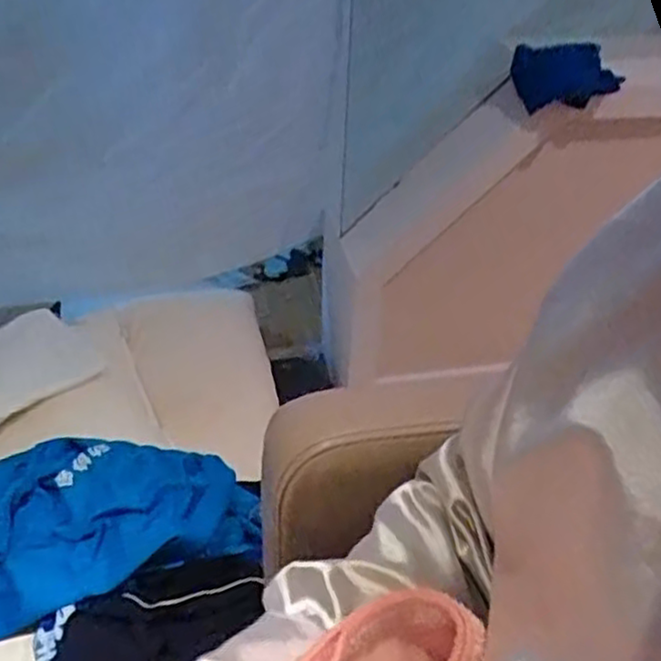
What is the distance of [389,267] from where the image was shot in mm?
1244

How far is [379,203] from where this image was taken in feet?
3.98

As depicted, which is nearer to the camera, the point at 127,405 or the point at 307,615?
the point at 307,615

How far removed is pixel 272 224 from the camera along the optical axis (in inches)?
52.23

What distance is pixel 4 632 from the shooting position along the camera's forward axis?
80.7 cm

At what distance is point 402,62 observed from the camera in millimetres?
1226

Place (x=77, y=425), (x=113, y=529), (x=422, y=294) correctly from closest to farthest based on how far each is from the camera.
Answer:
1. (x=113, y=529)
2. (x=77, y=425)
3. (x=422, y=294)

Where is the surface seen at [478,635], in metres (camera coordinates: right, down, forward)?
(0.063, 0.129, 0.299)

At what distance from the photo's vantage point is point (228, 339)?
137.7 centimetres

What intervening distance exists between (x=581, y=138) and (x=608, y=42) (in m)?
0.15

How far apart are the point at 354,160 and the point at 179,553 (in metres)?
0.75

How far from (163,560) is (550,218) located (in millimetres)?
775

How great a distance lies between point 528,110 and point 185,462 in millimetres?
690

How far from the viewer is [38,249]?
1.20 m

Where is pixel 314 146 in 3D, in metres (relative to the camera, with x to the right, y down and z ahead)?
(-0.025, -0.297, 1.168)

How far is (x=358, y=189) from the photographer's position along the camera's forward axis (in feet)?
4.36

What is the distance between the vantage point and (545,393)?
28.0cm

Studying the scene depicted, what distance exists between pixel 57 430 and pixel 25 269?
1.125 ft

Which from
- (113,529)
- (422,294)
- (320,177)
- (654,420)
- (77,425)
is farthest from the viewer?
(320,177)

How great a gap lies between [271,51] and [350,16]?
0.469 ft

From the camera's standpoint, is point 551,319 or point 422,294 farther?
point 422,294

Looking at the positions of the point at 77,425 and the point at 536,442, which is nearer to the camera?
the point at 536,442

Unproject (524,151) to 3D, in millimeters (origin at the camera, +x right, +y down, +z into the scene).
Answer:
(291, -267, 1071)
